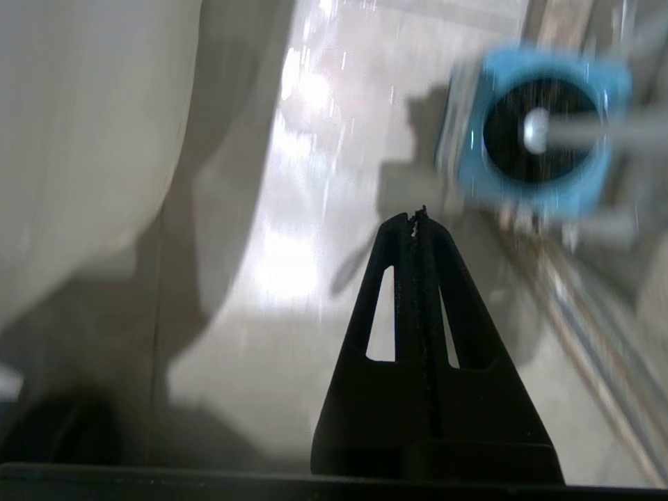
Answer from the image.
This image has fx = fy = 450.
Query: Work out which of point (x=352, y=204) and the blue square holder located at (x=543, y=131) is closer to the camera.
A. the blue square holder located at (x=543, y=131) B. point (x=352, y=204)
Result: A.
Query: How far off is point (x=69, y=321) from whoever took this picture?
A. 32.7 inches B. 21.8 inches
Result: B.
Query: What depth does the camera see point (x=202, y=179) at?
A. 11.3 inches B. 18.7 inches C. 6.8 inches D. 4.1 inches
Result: B.
